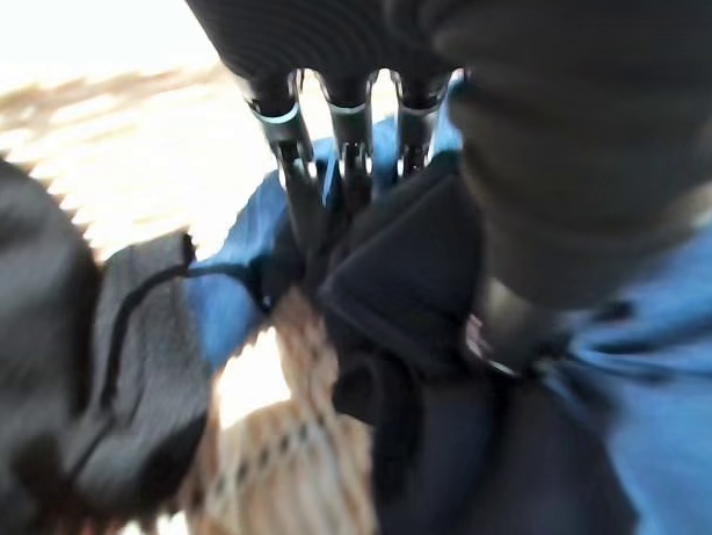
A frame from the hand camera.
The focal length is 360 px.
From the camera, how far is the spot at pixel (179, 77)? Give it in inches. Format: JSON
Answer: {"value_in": 7.2}
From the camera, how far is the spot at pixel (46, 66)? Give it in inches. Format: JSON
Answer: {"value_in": 6.9}
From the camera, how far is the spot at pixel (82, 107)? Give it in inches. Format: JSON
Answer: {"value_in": 6.8}
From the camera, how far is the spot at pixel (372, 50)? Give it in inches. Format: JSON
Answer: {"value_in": 2.6}
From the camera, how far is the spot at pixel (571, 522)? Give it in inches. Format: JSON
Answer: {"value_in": 3.2}
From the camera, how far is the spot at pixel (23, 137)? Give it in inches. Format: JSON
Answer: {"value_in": 6.4}
